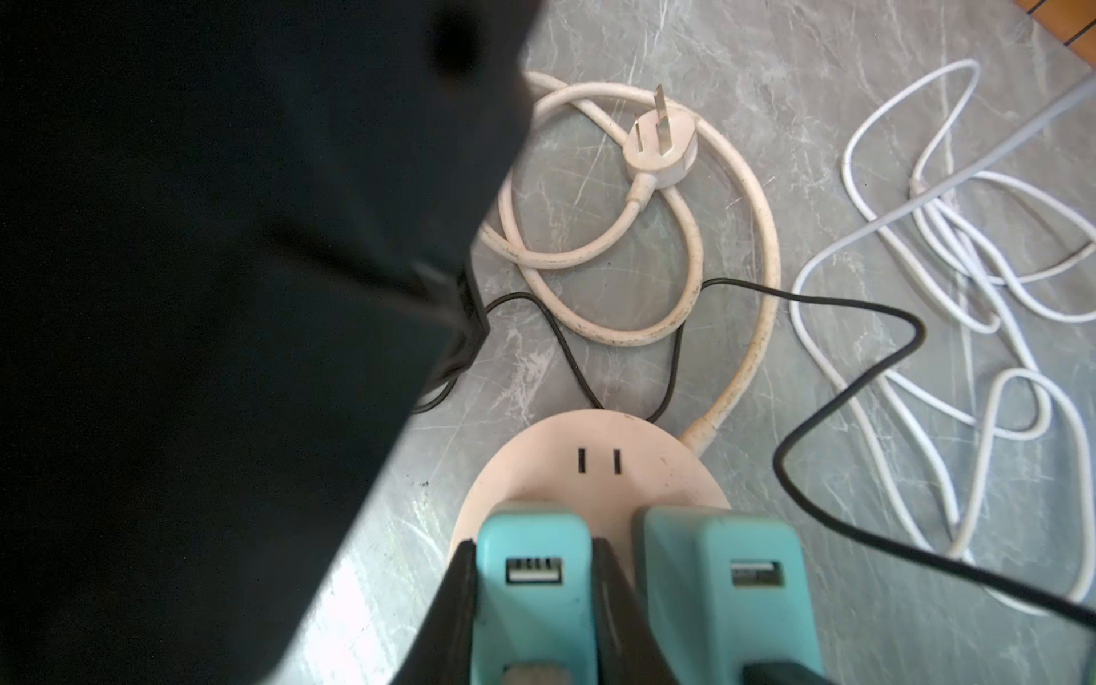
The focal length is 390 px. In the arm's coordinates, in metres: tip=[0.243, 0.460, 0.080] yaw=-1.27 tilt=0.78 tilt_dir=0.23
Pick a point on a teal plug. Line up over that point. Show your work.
Teal plug: at (534, 605)
Where the gripper would land: (530, 550)
Offset right in the picture ≈ -0.001 m
Offset up in the picture ≈ -0.006 m
Picture right, in the arm's axes = (cos(yaw), sin(yaw)) = (cos(-1.27), sin(-1.27)) = (0.296, -0.955)
Picture up, in the arm's axes = (-sin(yaw), cos(yaw)) = (0.955, 0.296)
Move = offset right · picture right + offset up · picture up = -0.001 · (0.296, -0.955) + (-0.006) · (0.955, 0.296) = (-0.006, -0.001) m
New position = tip + move = (0.243, 0.460) + (-0.006, -0.001) = (0.237, 0.459) m
Length of the move = √((-0.006)² + (-0.001)²) = 0.006 m
Already lined up (within 0.02 m)? 0.006 < 0.02, so yes
